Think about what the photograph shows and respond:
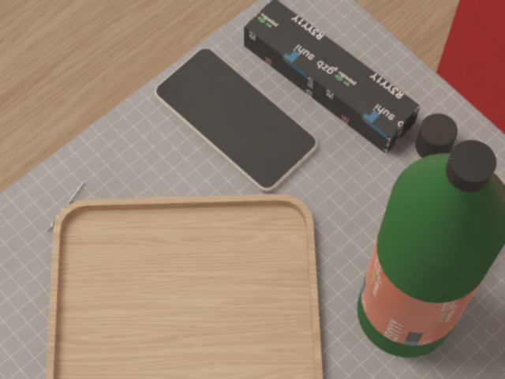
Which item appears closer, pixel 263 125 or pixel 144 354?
pixel 144 354

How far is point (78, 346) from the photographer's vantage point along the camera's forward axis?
93.5 centimetres

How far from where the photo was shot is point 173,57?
199.1 centimetres

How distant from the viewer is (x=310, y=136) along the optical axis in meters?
1.017

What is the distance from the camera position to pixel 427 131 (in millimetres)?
987

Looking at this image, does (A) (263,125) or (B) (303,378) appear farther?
(A) (263,125)

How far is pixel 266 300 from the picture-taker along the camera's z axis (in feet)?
3.129

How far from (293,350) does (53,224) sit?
0.253 metres

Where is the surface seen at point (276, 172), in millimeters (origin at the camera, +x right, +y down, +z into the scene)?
(23, -16, 1001)

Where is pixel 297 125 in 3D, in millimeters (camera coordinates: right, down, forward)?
(44, -63, 1022)

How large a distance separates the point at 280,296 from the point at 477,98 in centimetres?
90.0

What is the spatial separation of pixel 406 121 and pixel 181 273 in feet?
0.841

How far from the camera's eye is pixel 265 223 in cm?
98.5

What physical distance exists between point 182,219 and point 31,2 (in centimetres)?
118.0

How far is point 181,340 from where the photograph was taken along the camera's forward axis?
0.938 m

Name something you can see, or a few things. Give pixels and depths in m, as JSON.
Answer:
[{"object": "bottle", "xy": [432, 249], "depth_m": 0.718}]

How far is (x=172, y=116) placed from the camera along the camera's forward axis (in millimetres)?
1034
